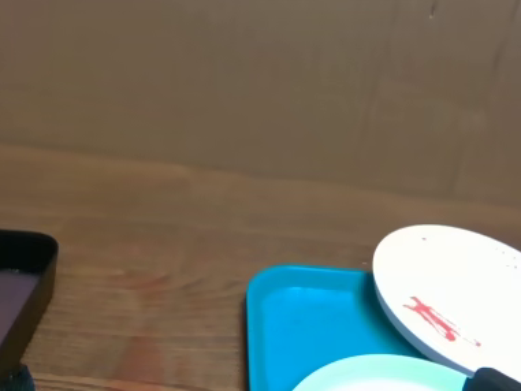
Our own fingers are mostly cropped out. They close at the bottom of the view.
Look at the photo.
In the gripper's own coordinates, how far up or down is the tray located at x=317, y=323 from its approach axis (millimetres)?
Down by 154 mm.

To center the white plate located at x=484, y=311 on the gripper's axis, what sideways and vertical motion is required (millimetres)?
Right by 211 mm, then down by 168 mm.

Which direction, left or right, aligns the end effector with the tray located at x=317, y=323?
Right.

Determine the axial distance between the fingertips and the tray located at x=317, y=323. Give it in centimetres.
22.1 cm.

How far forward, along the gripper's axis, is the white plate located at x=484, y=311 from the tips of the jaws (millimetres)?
256 mm.

